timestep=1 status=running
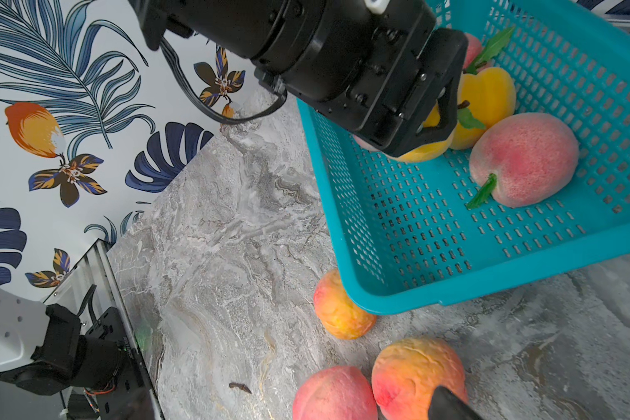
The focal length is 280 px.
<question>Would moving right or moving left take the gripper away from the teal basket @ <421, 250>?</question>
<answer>Left</answer>
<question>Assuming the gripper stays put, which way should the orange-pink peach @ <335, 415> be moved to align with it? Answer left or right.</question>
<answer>Left</answer>
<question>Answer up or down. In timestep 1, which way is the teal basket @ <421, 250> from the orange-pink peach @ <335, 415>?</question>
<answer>Up</answer>
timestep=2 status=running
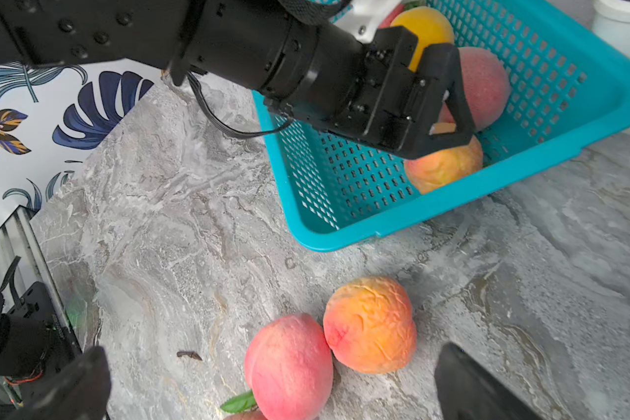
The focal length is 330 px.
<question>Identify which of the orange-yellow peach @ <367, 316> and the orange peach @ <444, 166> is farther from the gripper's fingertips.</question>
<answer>The orange peach</answer>
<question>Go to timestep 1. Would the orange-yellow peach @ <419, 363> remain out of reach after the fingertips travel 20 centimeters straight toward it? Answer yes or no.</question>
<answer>No</answer>
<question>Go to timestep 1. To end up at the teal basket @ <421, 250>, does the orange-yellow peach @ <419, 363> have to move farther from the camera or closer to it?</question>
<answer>Farther</answer>
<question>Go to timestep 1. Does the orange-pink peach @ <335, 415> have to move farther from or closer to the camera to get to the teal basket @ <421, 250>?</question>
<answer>Farther</answer>
